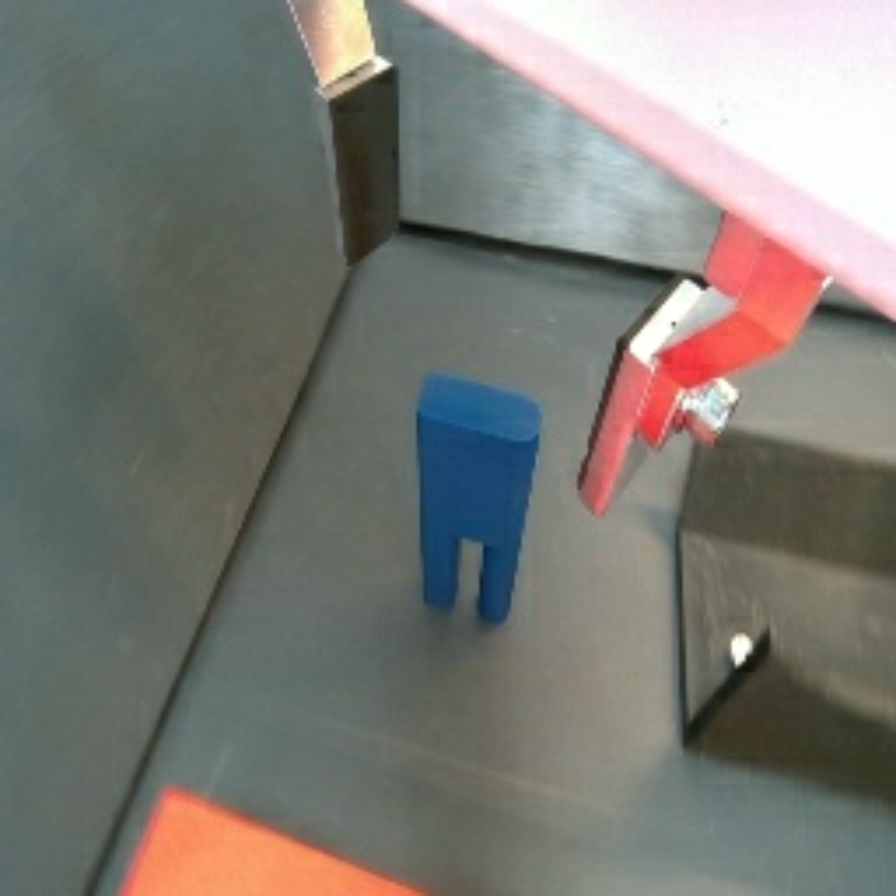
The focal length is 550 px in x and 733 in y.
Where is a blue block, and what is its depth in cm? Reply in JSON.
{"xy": [477, 446], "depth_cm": 17.5}
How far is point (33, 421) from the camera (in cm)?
20.5
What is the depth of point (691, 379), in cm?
10.1
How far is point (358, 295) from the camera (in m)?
0.351
